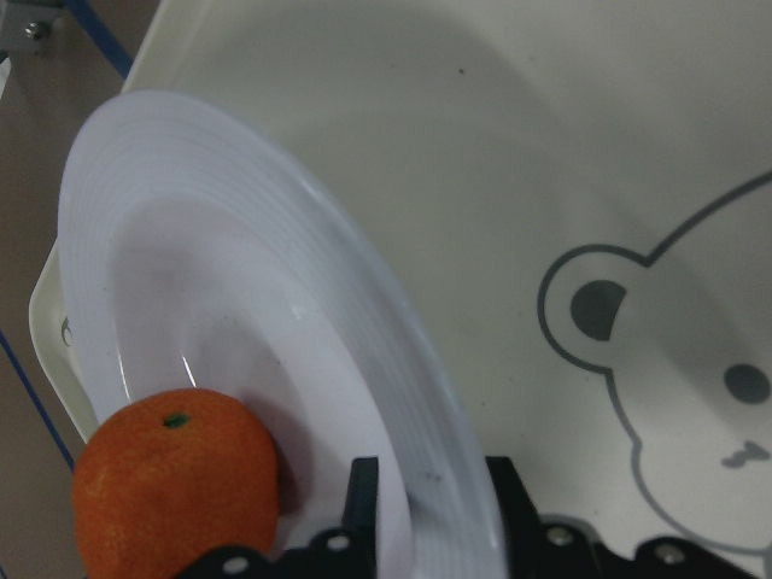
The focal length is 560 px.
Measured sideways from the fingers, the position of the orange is 3.2 inches to the left.
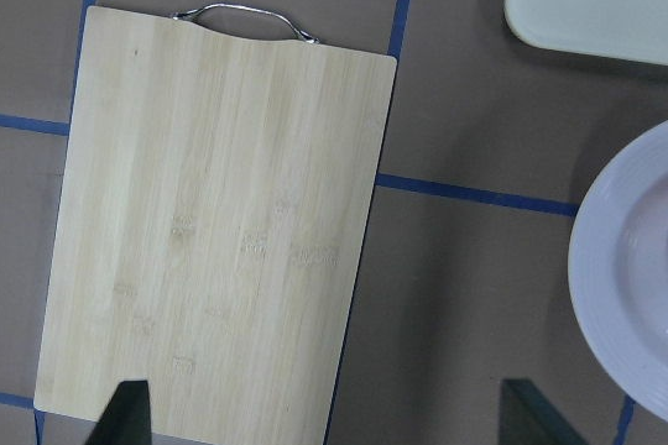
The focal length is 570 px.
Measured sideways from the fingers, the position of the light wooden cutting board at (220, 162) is 2.3 inches to the left.
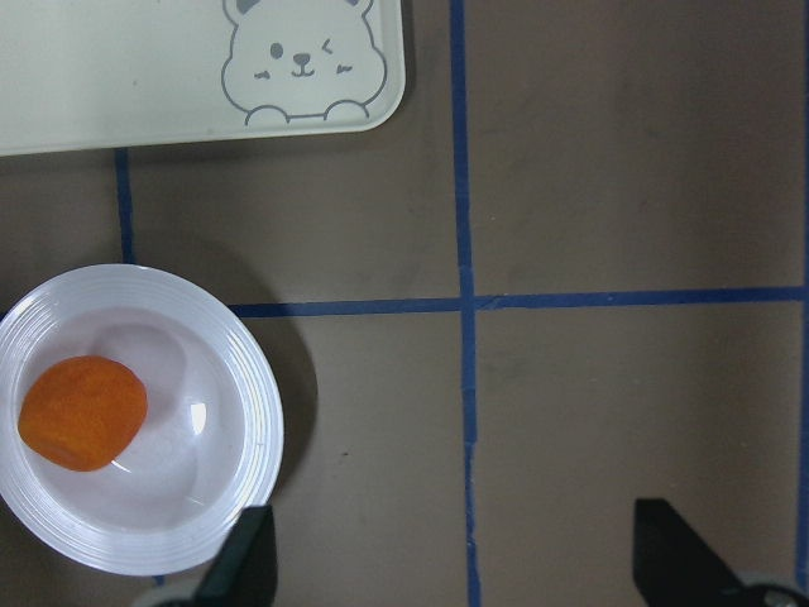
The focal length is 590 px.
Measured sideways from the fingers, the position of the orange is 8.7 inches to the left.
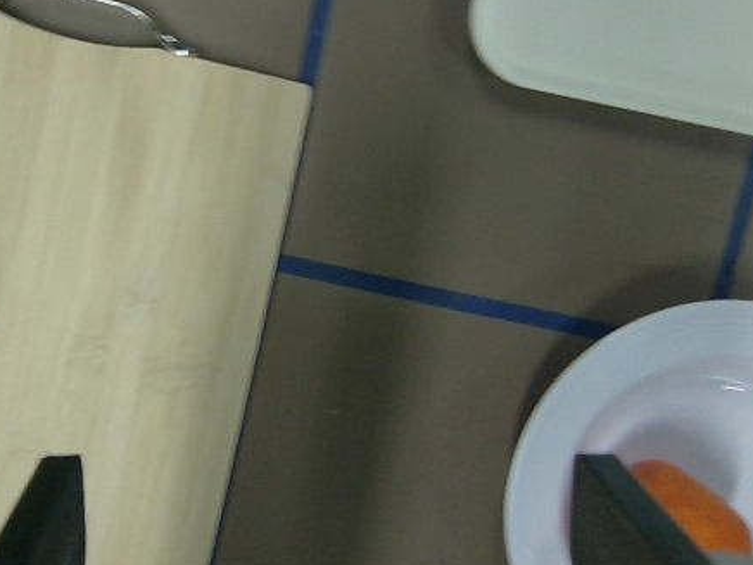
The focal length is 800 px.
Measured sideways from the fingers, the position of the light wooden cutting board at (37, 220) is 5.0 inches to the left.
